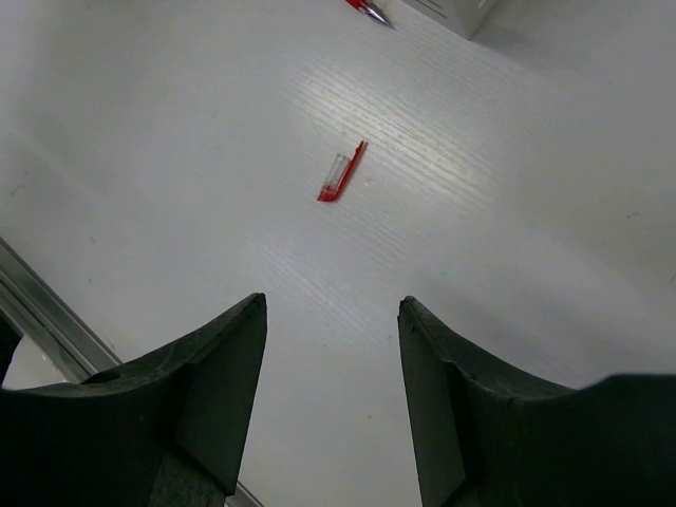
Q: Could you estimate how far the small red pen cap @ (340,174) is from the camera, in cm? Return JSON.
A: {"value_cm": 28.8}
Q: For the log: distance between the small red pen cap @ (340,174) and point (573,195), in cm? Return JSON.
A: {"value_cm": 14.5}
Q: What's the distance from my viewpoint to point (573,195), in cm? Return JSON.
A: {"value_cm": 23.4}
